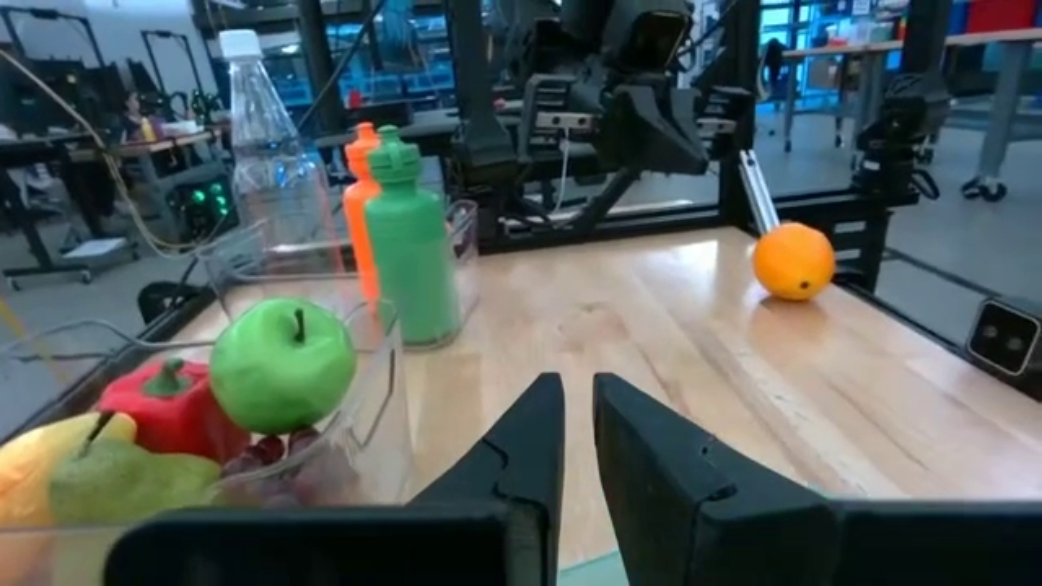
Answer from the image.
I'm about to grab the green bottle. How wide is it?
~2.7 inches
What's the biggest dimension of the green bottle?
~8.2 inches
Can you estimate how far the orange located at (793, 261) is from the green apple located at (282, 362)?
~18.1 inches
